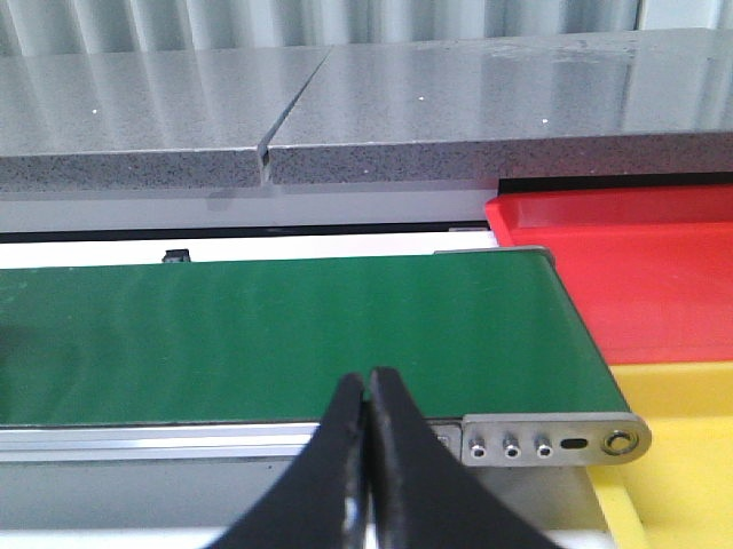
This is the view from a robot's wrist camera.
Input: Quick one: depth of point <536, 336>? Reply in plain English.
Output: The estimated depth of point <536, 336> from the camera is 29.7 centimeters.
Input: Please report the distance between the lens and point <678, 329>. Reply in plain English.
Output: The z-distance from the camera to point <678, 329> is 40.6 centimeters.
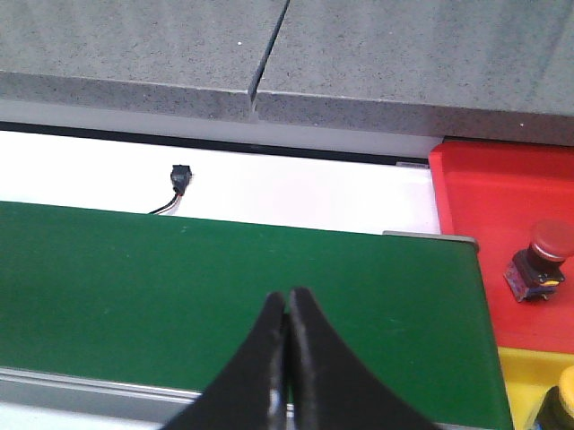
Input: Quick one: depth of point <47, 280>? Reply in plain English.
Output: The estimated depth of point <47, 280> from the camera is 34.7 centimeters.
Input: Please report the distance between the lens and point <477, 204>. Reply in plain English.
Output: The z-distance from the camera to point <477, 204> is 49.9 centimeters.
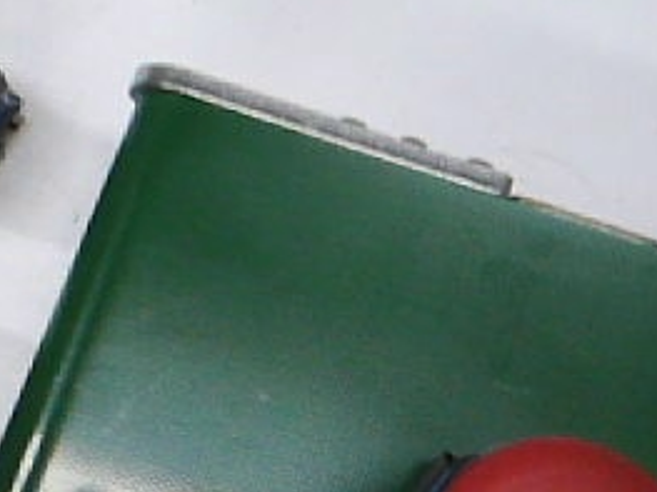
Input: Quick one: depth of point <286, 211>? Reply in plain English.
Output: The estimated depth of point <286, 211> from the camera is 24.3 centimeters.
Input: Please report the distance between the lens and point <203, 66>. Reply in plain English.
Output: The z-distance from the camera to point <203, 66> is 32.1 centimeters.
